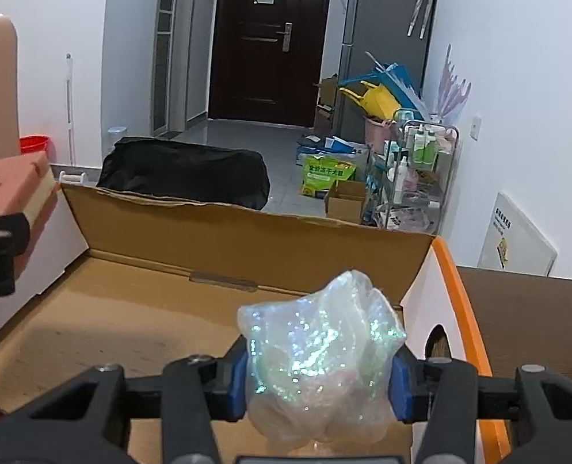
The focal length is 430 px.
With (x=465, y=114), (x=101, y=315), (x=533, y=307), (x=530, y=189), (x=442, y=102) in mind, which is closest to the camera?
(x=101, y=315)

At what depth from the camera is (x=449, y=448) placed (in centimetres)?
5.9

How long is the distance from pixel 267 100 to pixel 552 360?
447.7 centimetres

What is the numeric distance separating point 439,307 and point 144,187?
3.354ft

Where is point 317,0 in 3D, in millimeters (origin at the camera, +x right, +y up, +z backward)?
(288, 2382, -3939)

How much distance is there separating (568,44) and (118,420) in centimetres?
116.1

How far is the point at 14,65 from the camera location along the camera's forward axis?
370 mm

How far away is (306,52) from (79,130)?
2596mm

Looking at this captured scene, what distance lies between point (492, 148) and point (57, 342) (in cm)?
142.3

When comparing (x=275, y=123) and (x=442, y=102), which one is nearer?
(x=442, y=102)

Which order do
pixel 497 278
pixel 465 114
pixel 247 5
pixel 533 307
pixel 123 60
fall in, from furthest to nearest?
pixel 247 5 → pixel 123 60 → pixel 465 114 → pixel 497 278 → pixel 533 307

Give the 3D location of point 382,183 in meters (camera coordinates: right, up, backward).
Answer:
(0.474, 0.242, -2.065)

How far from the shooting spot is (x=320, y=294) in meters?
0.13

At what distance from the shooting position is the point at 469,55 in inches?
64.69

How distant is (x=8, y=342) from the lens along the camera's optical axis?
0.829 ft

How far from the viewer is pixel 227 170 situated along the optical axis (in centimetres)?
108.6

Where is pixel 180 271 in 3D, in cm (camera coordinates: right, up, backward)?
(-8.9, -3.2, -35.3)

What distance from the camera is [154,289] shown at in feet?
1.10

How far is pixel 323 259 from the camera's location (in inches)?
12.96

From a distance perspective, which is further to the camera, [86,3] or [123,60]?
[123,60]

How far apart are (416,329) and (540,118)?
3.297ft

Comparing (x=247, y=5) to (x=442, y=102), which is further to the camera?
(x=247, y=5)

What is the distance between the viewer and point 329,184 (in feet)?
8.09
